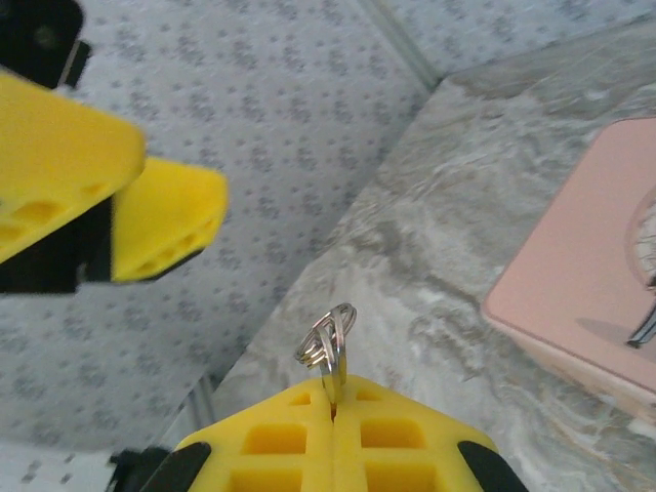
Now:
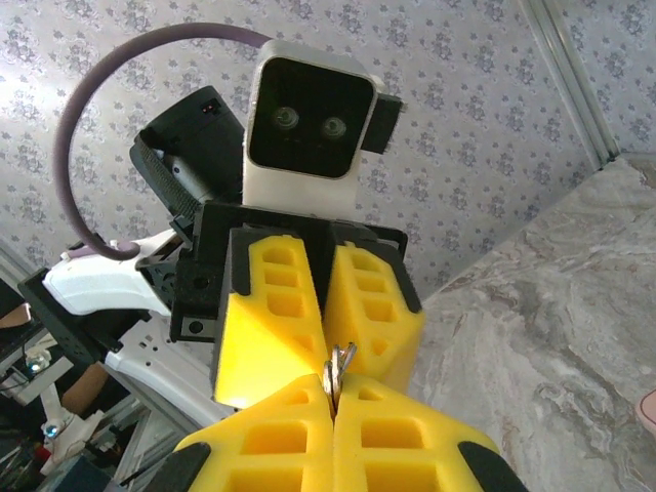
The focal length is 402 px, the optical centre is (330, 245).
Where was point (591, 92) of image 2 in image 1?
[401, 21]
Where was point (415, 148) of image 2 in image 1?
[241, 115]
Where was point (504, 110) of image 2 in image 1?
[323, 56]
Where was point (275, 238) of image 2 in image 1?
moved
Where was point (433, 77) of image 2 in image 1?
[235, 34]
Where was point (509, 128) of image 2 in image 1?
[334, 74]
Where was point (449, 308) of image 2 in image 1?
[321, 273]
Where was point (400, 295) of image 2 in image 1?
moved
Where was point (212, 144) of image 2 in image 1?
moved
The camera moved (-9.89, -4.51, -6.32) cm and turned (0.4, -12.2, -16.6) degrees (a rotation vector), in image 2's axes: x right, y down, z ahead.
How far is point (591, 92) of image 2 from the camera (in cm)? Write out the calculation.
Same point in image 1: (401, 21)
Lens distortion: small
With the camera's turn undone = (401, 21) rotated by (-0.4, 12.2, 16.6) degrees = (560, 51)
Disparity in y = 51 - 92 = -41 px
Pixels from centre = 51 - 245 = -194 px
Depth = (focal length * move down - pixels from centre * move ahead) / disparity = (402 * (-4.51) - (-194) * (-6.32)) / (-41) = (-1813.02 - 1226.08) / (-41) = -3039.1 / (-41) = 74.1 cm
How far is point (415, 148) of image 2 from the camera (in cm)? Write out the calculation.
Same point in image 1: (241, 115)
Lens distortion: small
With the camera's turn undone = (241, 115) rotated by (-0.4, 12.2, 16.6) degrees = (366, 112)
Disparity in x = 366 - 415 = -49 px
Pixels from centre = 366 - 330 = 36 px
Depth = (focal length * move right - pixels from centre * move ahead) / disparity = (402 * (-9.89) - 36 * (-6.32)) / (-49) = (-3975.78 - (-227.52)) / (-49) = -3748.26 / (-49) = 76.5 cm
